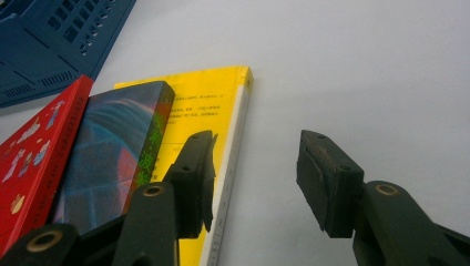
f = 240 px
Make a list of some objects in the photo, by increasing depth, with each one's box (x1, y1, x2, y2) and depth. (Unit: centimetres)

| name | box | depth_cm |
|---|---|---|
| dark blue book | [52, 81, 174, 234] | 17.3 |
| yellow book | [115, 66, 253, 266] | 18.1 |
| red book | [0, 76, 93, 257] | 18.1 |
| blue plastic basket | [0, 0, 135, 108] | 25.8 |

